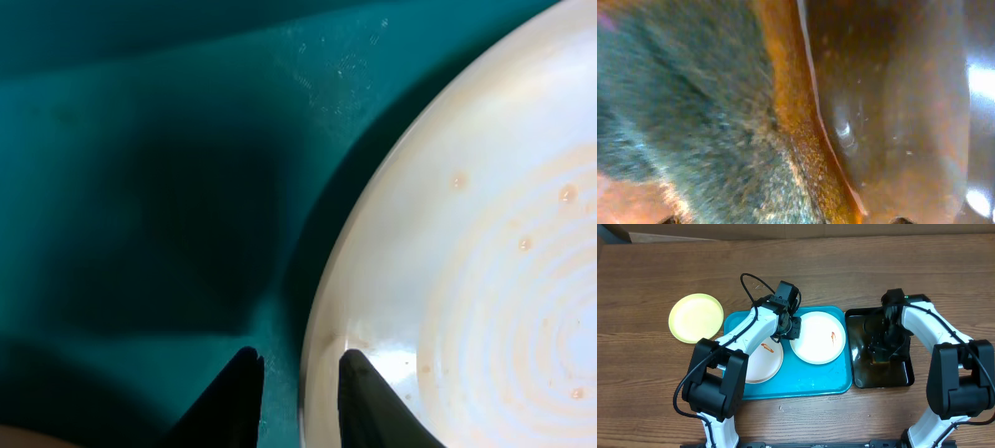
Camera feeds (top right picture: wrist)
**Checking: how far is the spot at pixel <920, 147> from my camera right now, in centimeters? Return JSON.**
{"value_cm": 9.5}

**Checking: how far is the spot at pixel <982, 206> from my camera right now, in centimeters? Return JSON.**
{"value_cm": 10.9}

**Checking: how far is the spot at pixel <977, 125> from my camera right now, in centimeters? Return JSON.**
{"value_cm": 9.1}

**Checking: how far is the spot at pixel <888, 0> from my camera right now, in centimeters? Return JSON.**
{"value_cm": 7.1}

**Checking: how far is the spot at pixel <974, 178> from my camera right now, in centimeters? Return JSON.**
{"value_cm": 10.3}

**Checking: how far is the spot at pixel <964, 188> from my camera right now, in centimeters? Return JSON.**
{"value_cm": 10.6}

